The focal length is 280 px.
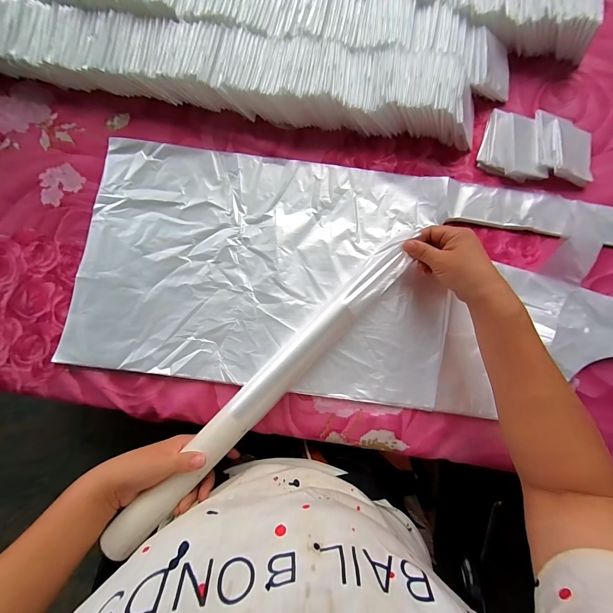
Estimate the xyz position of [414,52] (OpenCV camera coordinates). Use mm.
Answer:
(141, -332, 372)

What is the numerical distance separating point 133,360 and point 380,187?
1.306 feet

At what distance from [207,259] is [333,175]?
20.7 centimetres

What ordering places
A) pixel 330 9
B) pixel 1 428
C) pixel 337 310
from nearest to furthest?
pixel 337 310 < pixel 330 9 < pixel 1 428

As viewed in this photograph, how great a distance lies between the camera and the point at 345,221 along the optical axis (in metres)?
0.388

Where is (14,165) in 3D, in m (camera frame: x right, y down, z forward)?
(-0.400, -0.193, 0.390)

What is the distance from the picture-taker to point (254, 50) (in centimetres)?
37.4

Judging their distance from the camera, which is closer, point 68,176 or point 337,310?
point 337,310

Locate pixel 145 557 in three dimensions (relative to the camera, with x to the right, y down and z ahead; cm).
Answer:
(-11.3, 17.7, 20.1)

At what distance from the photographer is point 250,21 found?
379 mm

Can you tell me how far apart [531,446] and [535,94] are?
0.486 meters

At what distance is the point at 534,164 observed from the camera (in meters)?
0.390

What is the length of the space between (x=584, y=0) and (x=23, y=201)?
796 mm

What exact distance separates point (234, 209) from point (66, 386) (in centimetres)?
31.0

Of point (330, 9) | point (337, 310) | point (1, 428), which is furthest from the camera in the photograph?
point (1, 428)

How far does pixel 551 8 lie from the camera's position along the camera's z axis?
376 mm

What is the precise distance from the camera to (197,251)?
379 mm

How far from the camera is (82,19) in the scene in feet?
1.237

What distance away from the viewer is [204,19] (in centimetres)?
37.8

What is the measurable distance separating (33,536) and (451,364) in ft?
1.556

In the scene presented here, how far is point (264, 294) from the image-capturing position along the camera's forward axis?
372 mm

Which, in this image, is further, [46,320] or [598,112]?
[598,112]

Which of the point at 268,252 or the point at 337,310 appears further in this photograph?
the point at 268,252
